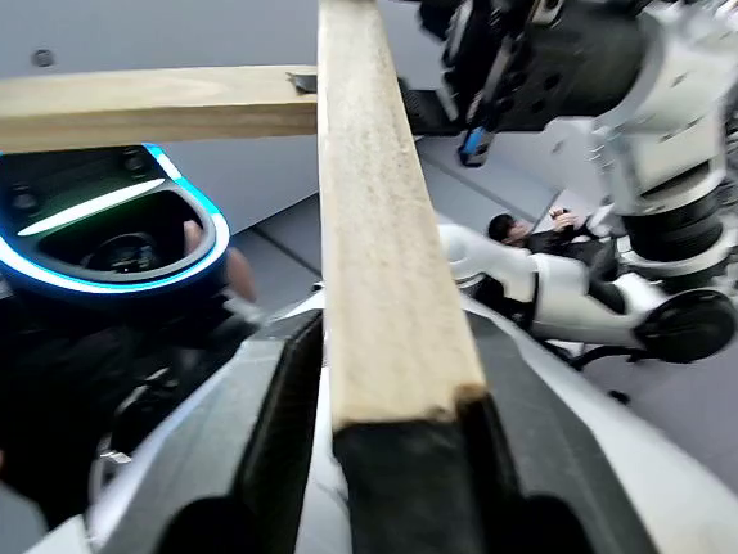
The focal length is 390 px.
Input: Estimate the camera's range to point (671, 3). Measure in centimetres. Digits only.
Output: 19.4
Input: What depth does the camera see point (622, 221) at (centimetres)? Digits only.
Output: 30.4
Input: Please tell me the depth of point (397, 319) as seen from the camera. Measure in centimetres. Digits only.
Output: 6.9
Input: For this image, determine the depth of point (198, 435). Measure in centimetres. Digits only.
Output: 6.0
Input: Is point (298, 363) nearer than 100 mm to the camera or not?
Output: Yes.
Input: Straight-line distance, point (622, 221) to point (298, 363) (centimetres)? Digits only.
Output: 31.7
